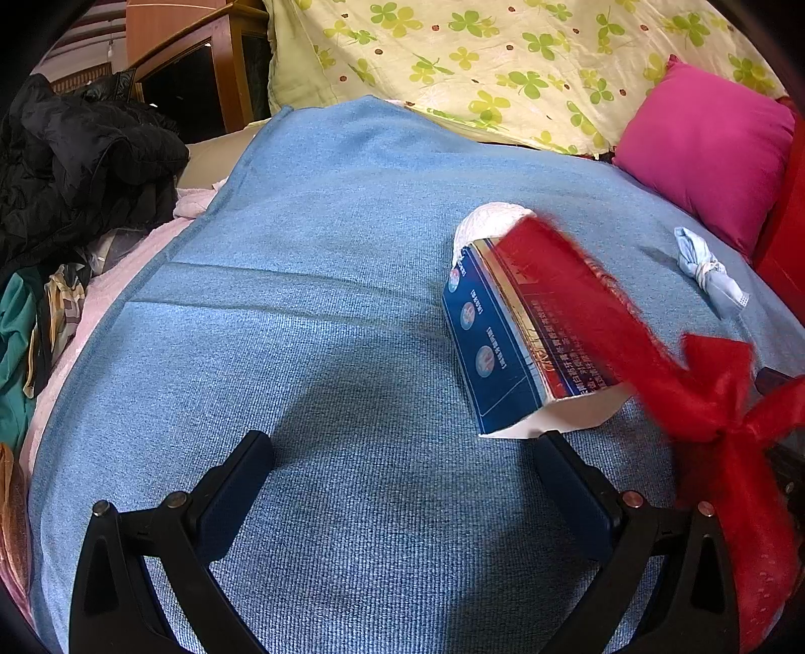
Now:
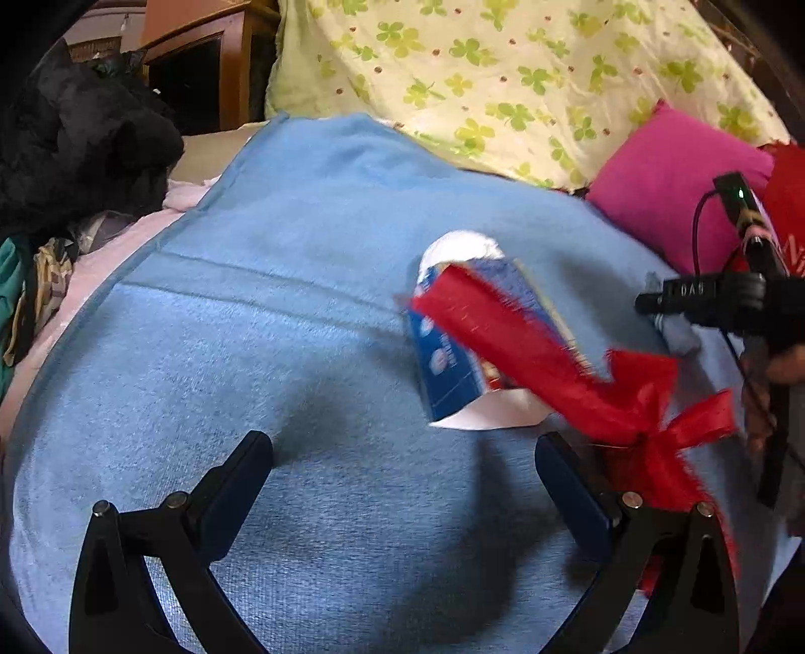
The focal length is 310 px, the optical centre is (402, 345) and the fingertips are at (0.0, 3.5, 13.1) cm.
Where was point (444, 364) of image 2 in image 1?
[493, 365]
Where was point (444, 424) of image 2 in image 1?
[495, 436]
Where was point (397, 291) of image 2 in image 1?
[429, 278]
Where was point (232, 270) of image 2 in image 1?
[244, 273]
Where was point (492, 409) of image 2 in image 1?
[552, 415]
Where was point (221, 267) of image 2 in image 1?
[232, 271]
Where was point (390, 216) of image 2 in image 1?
[412, 196]
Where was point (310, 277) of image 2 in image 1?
[329, 272]
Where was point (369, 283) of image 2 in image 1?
[395, 272]
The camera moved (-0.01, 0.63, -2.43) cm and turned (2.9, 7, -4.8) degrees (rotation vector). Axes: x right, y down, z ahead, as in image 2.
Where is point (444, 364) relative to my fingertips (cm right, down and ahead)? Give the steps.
Same point in image 1: (493, 365)
Lens distortion: small
Corrected for the turn = (493, 365) rotated by (-2.9, -7, 4.8) degrees = (451, 386)
Parallax in y = 386 - 364 = 22 px
Pixels from centre = 386 - 345 = 41 px
Depth = (focal length * move down - pixels from centre * move ahead) / parallax = (310 * 0.63 - 41 * (-2.43)) / 22 = (195.3 - (-99.63)) / 22 = 294.93 / 22 = 13.4 cm
Right of the camera = (x - centre x) * depth / focal length = (444 - 402) * 13.4 / 310 = 1.8 cm
Down from the camera = (y - centre y) * depth / focal length = (364 - 345) * 13.4 / 310 = 0.8 cm
Offset = (right, down, depth) - fingertips = (1.8, 0.8, 13.4) - (0.0, 3.5, 13.1) = (1.8, -2.7, 0.3) cm
Would the fingertips close on that exact spot? no
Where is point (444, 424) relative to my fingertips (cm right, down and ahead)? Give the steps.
Same point in image 1: (495, 436)
Lens distortion: too large to triangulate
Depth: about 13.1 cm
Right of the camera: about 1.8 cm
Down from the camera: about 3.5 cm
Offset = (right, down, depth) - fingertips = (1.8, 3.5, 13.1) - (0.0, 3.5, 13.1) = (1.8, 0.0, 0.0) cm
Would the fingertips close on that exact spot? yes
